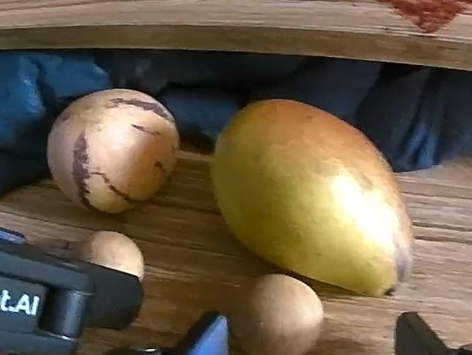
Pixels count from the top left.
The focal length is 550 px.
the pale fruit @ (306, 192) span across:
6.6 centimeters.
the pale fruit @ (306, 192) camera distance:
15.6 centimeters.
